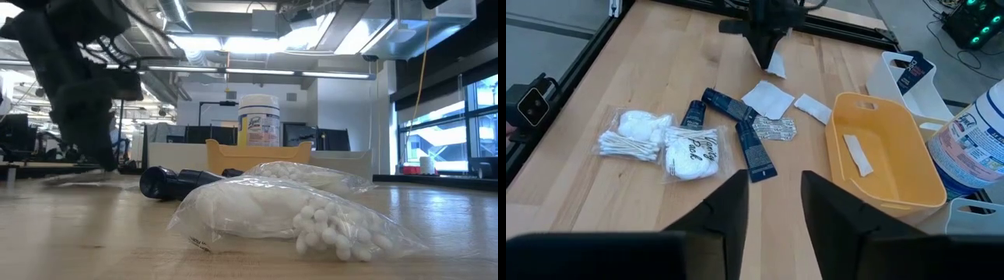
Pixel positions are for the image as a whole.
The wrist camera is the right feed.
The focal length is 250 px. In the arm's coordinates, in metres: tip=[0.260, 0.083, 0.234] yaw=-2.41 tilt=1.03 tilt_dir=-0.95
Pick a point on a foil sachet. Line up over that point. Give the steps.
Foil sachet: pixel (774, 130)
Where the gripper would land: (725, 279)
Gap right in the picture ≈ 0.073 m
Gap up in the picture ≈ 0.244 m
Picture right, in the arm's axes = (cos(yaw), sin(yaw)) = (cos(-2.41), sin(-2.41)) = (-0.744, -0.668)
Picture up, in the arm's axes = (-sin(yaw), cos(yaw)) = (0.668, -0.744)
Move = gap right * picture right + gap up * picture up = 0.073 * (-0.744, -0.668) + 0.244 * (0.668, -0.744) = (0.109, -0.230) m
Goal = tip + move = (0.260, 0.083) + (0.109, -0.230) = (0.369, -0.147) m
Distance to move = sqrt(0.109^2 + (-0.230)^2) = 0.255 m
Lined up already (within 0.02 m)? 0.255 >= 0.02, so no
